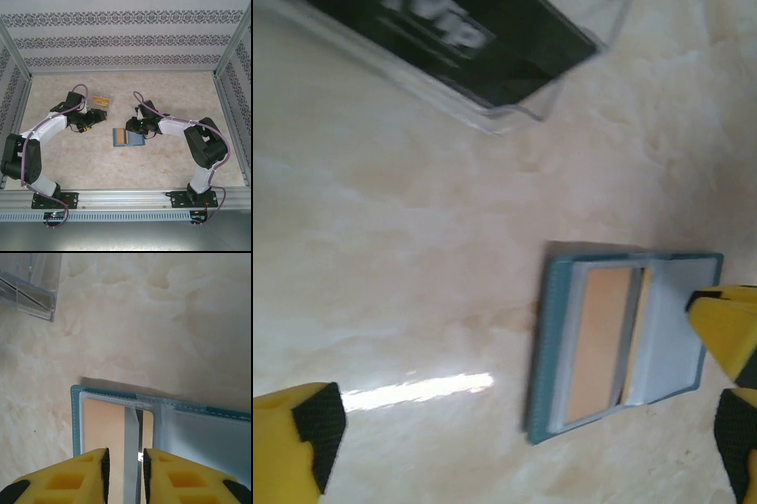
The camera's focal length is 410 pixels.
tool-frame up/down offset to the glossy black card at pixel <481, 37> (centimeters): up: 7.7
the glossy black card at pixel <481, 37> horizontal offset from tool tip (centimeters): left: 1.6
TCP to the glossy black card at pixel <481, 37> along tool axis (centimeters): 8.4
